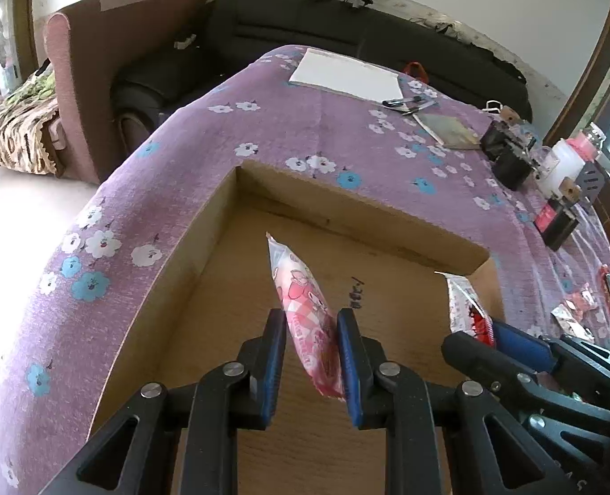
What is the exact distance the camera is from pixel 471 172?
309 mm

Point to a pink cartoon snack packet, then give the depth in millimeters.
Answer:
(302, 305), 108 millimeters

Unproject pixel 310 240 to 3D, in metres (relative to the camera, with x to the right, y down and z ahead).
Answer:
(0.004, -0.005, 0.189)

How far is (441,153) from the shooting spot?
316 millimetres

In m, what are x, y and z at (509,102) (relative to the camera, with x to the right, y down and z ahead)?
(1.104, -0.787, 1.022)

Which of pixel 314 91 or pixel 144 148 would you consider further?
pixel 314 91

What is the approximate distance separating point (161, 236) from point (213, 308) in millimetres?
62

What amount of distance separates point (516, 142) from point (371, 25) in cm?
110.0

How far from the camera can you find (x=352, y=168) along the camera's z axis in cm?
24.6

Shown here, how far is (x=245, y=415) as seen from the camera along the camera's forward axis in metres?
0.065

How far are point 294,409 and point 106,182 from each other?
0.219m

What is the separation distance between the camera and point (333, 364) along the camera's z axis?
0.101m

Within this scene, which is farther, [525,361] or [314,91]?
[314,91]

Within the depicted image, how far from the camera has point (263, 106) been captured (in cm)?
28.1

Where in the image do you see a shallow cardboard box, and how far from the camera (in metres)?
(360, 203), 0.175 metres

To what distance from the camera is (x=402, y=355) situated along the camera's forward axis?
0.153 metres

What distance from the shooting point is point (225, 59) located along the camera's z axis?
3.615 feet

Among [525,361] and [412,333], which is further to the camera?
[412,333]

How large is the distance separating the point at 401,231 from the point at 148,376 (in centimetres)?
17.9
